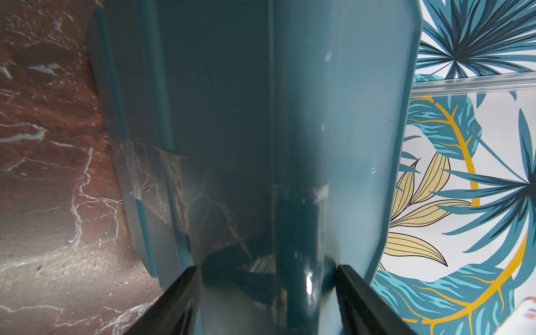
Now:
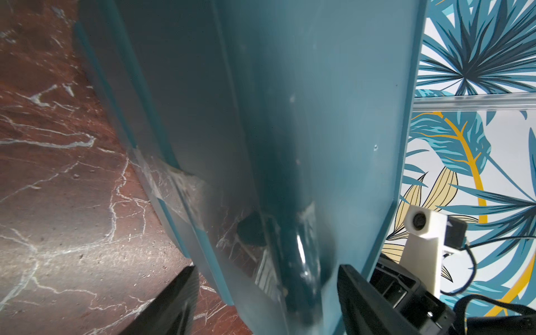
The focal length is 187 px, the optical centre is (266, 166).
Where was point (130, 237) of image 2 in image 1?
[101, 243]
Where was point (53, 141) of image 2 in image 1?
out of view
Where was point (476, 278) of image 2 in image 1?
[470, 261]
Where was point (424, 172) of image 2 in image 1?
[416, 159]
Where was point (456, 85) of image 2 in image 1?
[446, 68]
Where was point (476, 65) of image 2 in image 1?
[466, 45]
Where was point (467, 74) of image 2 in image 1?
[457, 55]
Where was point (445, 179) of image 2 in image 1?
[437, 164]
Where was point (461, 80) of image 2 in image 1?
[451, 63]
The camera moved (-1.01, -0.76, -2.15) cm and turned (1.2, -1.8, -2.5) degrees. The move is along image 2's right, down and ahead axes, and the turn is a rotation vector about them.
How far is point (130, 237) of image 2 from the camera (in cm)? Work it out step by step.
Same point in image 1: (101, 243)
Lens distortion: small
Corrected for the turn = (101, 243) rotated by (-1.2, 1.8, 2.5) degrees = (107, 238)
Shift in x = 107 - 130 = -23 px
Pixels from centre = 107 - 266 = -159 px
Depth = (focal length * move right - pixels from centre * move ahead) / shift = (187 * (-1.01) - (-159) * (-2.15)) / (-23) = (-188.87 - 341.85) / (-23) = -530.72 / (-23) = 23.1 cm
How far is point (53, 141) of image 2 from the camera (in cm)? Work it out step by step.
Same point in image 1: out of view, so can't triangulate
Depth ~ 16.7 cm
